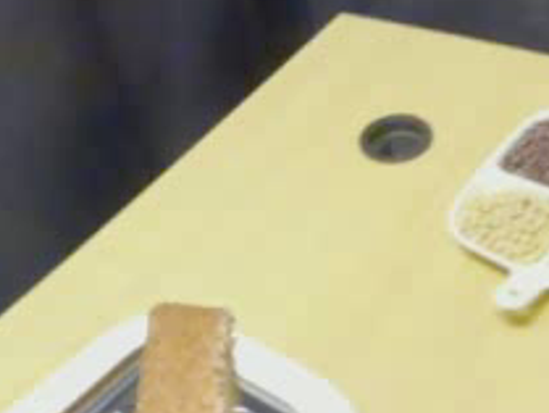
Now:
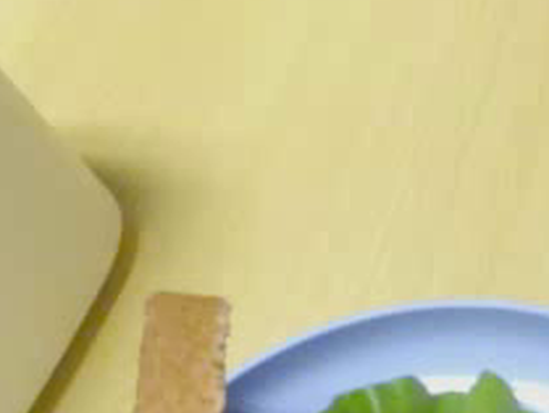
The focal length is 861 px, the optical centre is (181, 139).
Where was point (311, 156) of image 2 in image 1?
out of view
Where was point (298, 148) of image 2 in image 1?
out of view
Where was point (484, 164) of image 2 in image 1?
out of view
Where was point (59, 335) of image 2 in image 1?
out of view
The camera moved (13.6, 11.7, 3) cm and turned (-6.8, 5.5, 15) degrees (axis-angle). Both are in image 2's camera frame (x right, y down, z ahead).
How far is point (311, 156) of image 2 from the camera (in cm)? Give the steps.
Same point in image 1: out of view, so can't triangulate
Depth by eye ≈ 35.3 cm
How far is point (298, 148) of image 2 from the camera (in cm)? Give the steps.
Same point in image 1: out of view, so can't triangulate
Depth by eye ≈ 35.9 cm
